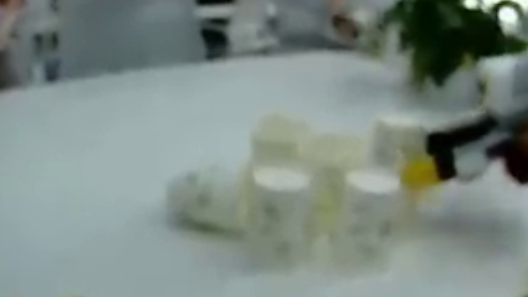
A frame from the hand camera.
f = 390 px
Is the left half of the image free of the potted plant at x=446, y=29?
Yes
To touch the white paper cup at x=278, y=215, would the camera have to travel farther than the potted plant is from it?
No
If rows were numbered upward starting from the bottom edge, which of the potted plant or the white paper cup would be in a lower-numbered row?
The white paper cup
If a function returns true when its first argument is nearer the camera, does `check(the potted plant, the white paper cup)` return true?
No
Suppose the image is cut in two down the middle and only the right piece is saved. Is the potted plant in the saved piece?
Yes
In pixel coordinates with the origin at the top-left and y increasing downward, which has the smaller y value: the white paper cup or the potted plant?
The potted plant
